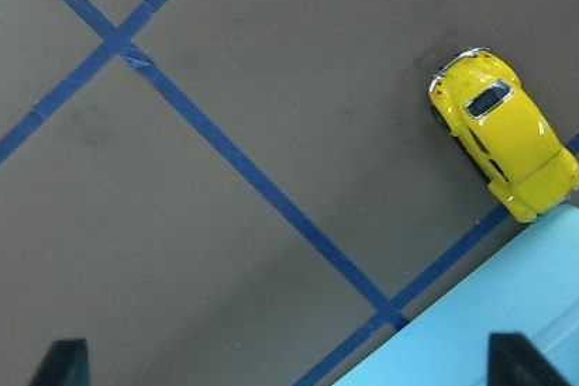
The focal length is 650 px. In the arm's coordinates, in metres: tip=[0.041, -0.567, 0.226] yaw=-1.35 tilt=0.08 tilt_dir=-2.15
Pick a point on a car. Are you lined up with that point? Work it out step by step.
Car: at (478, 99)
Spot straight below the gripper: (235, 155)
Gap right in the picture ≈ 0.132 m
Gap up in the picture ≈ 0.034 m
Picture right, in the arm's axes = (cos(yaw), sin(yaw)) = (cos(-1.35), sin(-1.35)) = (0.219, -0.976)
Picture up, in the arm's axes = (-sin(yaw), cos(yaw)) = (0.976, 0.219)
Move = gap right * picture right + gap up * picture up = 0.132 * (0.219, -0.976) + 0.034 * (0.976, 0.219) = (0.062, -0.121) m
New position = tip + move = (0.041, -0.567) + (0.062, -0.121) = (0.103, -0.688) m
Length of the move = sqrt(0.062^2 + (-0.121)^2) = 0.136 m
Lined up (within 0.02 m)? 0.136 >= 0.02, so no
